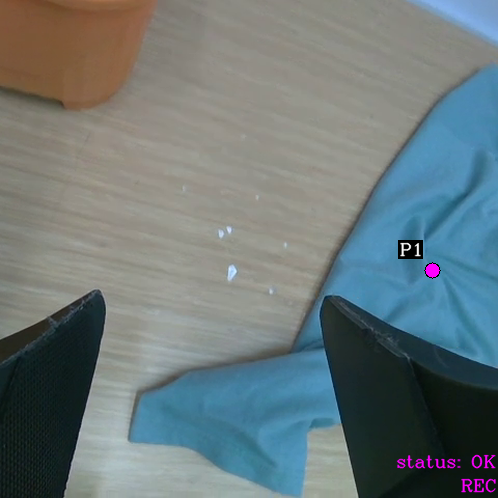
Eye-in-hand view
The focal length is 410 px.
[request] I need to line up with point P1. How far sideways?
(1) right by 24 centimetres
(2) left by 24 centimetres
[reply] (1) right by 24 centimetres
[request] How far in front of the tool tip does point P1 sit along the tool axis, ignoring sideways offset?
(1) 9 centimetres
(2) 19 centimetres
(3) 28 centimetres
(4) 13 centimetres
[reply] (2) 19 centimetres
